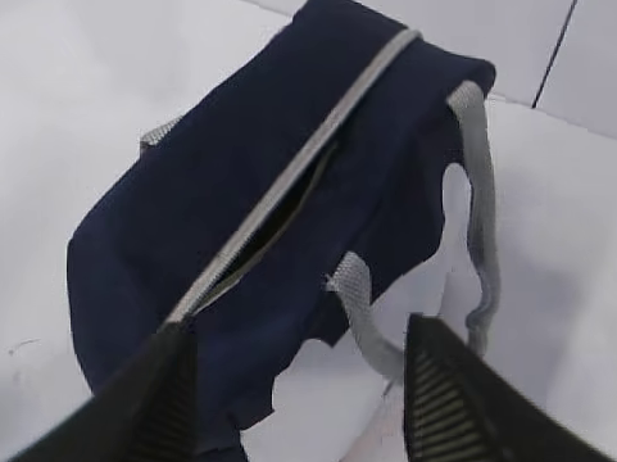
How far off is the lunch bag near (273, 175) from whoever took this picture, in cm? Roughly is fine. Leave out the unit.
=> 23
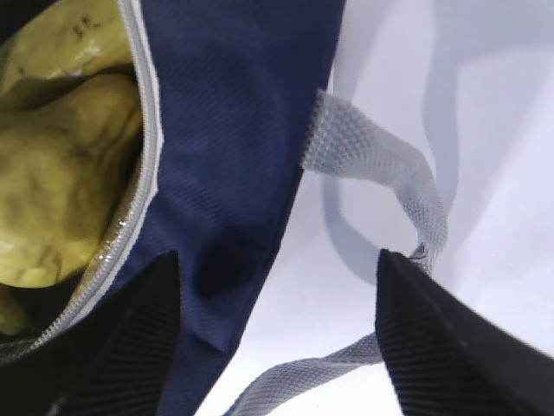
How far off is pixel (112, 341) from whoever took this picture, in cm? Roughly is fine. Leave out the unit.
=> 8
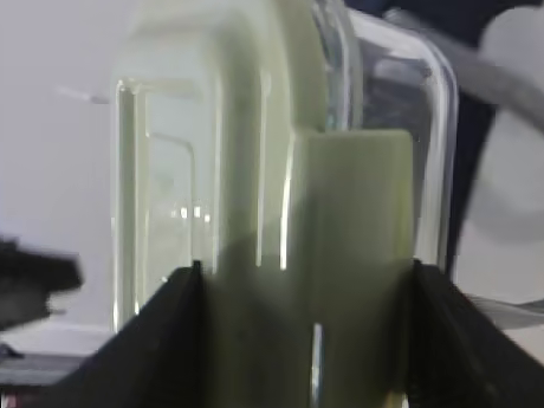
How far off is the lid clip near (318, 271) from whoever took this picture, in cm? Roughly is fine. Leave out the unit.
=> 9
